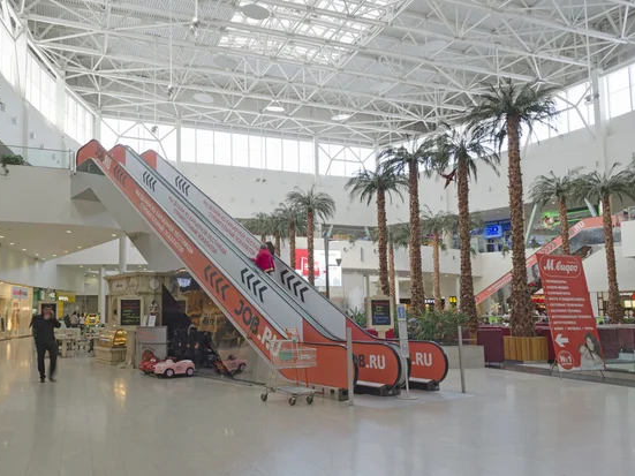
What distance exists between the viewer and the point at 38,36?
3082 cm

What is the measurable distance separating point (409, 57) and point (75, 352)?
21028 mm

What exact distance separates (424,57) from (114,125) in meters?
22.2

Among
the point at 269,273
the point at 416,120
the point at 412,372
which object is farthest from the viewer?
the point at 416,120

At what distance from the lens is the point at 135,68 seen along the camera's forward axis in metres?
34.3

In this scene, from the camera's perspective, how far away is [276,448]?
5911 mm

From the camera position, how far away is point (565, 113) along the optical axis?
38.0 meters

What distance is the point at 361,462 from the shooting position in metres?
5.35

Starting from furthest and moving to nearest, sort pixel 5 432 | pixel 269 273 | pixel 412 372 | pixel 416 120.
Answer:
1. pixel 416 120
2. pixel 269 273
3. pixel 412 372
4. pixel 5 432

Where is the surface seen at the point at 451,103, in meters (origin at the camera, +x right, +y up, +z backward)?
(9.79, 9.88, -44.00)

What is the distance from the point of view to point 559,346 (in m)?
11.7

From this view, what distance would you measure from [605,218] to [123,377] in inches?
858

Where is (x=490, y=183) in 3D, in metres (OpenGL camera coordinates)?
(12.16, 3.81, -42.25)

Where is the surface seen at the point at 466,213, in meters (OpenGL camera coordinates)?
(4.75, 0.77, -19.19)

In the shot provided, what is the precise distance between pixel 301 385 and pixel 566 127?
110 feet

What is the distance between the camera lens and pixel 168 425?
720 cm

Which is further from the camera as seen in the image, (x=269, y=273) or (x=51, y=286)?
(x=51, y=286)

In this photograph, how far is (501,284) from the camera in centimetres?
3762

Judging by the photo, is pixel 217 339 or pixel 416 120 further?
pixel 416 120

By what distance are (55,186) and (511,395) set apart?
601 inches

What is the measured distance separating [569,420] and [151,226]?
9.72m

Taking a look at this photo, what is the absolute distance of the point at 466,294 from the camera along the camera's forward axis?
60.8ft

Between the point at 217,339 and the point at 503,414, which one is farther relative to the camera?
the point at 217,339
